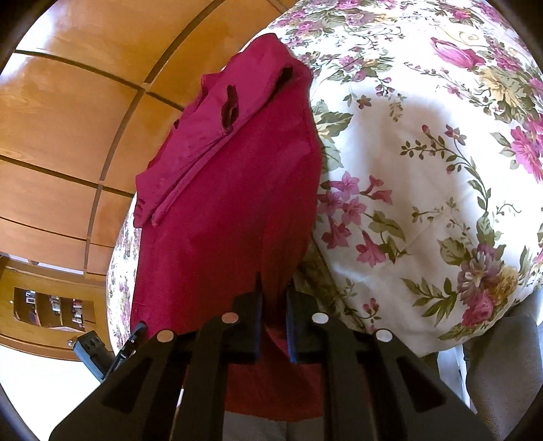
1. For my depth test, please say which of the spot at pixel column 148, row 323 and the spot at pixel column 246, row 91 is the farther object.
the spot at pixel column 148, row 323
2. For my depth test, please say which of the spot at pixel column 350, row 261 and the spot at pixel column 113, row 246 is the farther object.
the spot at pixel column 113, row 246
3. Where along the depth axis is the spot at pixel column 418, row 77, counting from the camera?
11.1 cm
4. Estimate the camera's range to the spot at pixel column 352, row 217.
13.9 cm
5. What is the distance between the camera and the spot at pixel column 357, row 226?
13.6 cm
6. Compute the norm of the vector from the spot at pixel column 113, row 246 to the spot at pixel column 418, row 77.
118.7 cm
